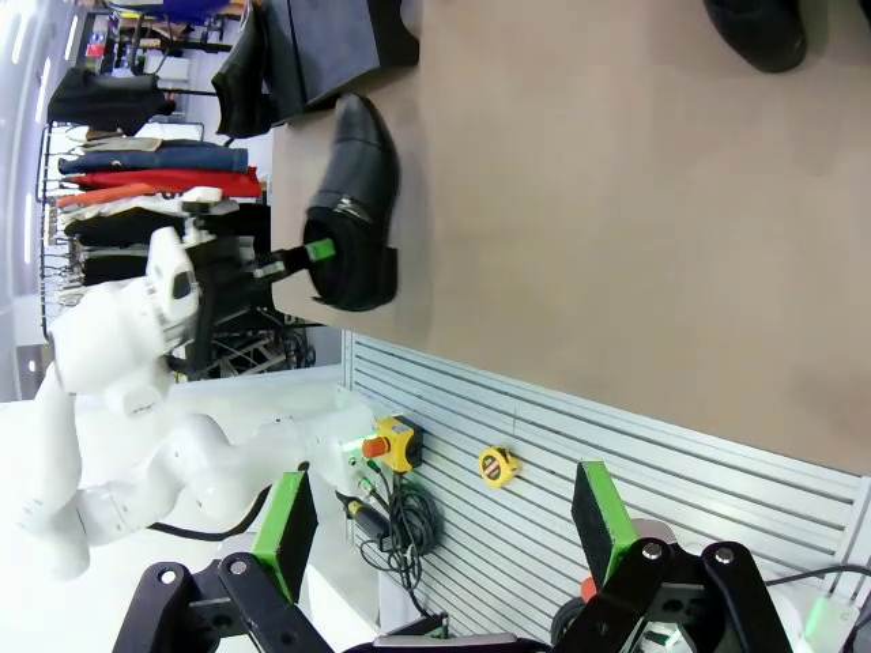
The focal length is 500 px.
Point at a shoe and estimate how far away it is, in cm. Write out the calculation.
Position in the image: (349, 211)
Opposite edges: (311, 202), (394, 203)
Span in the image = sqrt((394 - 311)^2 + (203 - 202)^2) = 83 px
Actual span ≈ 10.1 cm
Distance from the camera = focal length * actual span / span in the image = 500 * 10.1 / 83 = 60.8 cm
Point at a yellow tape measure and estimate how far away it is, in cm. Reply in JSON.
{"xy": [497, 465], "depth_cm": 71.6}
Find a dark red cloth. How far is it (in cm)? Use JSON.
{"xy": [234, 184], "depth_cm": 177.4}
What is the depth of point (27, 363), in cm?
414.2
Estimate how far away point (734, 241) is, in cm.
32.1
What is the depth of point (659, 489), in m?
0.52
